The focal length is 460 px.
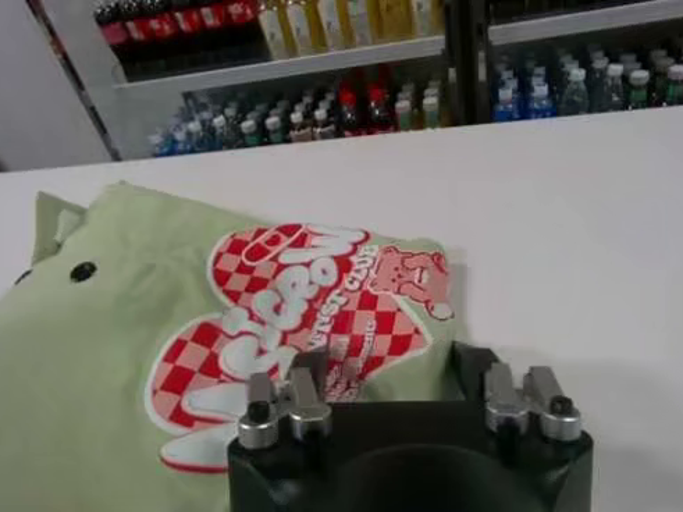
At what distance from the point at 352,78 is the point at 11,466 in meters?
1.251

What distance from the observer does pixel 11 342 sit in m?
0.312

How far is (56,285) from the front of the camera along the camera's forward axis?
35.0 cm

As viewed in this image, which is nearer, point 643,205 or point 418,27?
point 643,205

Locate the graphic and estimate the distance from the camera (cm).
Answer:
[308,313], 26.3 cm

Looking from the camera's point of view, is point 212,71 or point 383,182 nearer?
point 383,182

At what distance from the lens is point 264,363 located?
0.814 ft

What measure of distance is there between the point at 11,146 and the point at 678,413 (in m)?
2.764

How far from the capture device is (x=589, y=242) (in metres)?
0.269

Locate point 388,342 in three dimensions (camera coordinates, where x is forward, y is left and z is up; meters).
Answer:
(0.231, -0.024, -0.044)

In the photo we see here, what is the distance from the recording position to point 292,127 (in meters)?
1.269

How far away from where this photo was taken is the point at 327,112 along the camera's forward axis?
1242 millimetres

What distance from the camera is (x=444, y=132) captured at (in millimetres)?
435

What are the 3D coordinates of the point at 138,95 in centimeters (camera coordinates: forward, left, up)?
(130.6, 54.8, 43.5)

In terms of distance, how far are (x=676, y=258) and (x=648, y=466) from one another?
0.433 feet

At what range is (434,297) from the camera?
0.813ft

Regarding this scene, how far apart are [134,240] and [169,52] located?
3.429 ft

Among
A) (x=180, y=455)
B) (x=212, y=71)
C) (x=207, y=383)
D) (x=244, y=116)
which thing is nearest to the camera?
(x=180, y=455)
